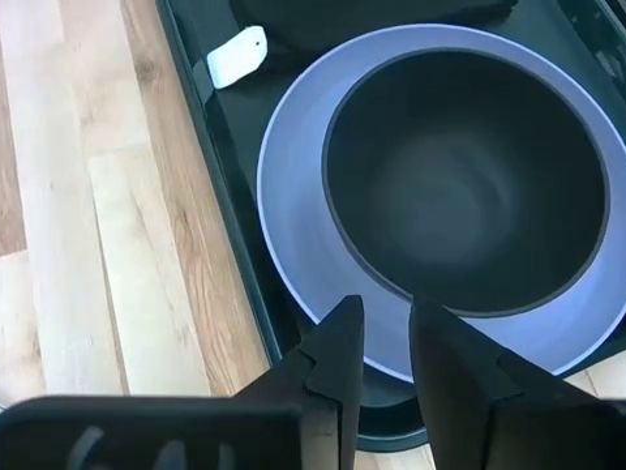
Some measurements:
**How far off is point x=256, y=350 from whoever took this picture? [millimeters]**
Roughly 261 mm

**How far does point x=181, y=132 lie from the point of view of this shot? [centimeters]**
Roughly 31 cm

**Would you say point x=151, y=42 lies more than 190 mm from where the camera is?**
Yep

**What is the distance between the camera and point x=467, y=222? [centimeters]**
Roughly 26 cm

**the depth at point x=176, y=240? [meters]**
Roughly 0.28 m

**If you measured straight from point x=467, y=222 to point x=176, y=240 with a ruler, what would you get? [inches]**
Roughly 7 in

